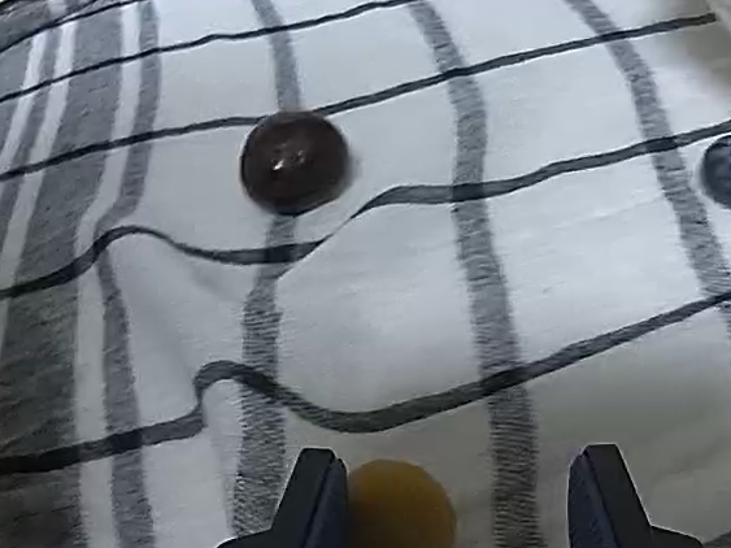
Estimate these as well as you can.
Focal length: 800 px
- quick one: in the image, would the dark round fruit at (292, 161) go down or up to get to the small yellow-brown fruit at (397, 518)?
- Down.
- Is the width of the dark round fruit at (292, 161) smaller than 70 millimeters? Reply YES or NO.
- YES.
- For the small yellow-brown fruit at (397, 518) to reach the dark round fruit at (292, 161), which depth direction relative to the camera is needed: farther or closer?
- Farther.
